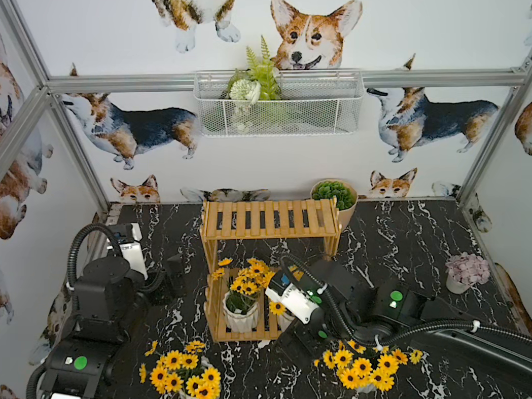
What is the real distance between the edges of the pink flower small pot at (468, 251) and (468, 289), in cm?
9.8
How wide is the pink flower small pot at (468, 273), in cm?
9.9
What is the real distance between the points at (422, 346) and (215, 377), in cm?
40.9
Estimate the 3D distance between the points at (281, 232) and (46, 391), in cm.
49.4
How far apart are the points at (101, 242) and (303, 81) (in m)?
0.769
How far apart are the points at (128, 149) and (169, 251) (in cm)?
32.5
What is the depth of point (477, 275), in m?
0.944
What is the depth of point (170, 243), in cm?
114.1
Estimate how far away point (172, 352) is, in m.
0.755
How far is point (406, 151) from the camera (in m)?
1.143
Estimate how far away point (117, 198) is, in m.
1.256
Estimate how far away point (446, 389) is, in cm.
85.9
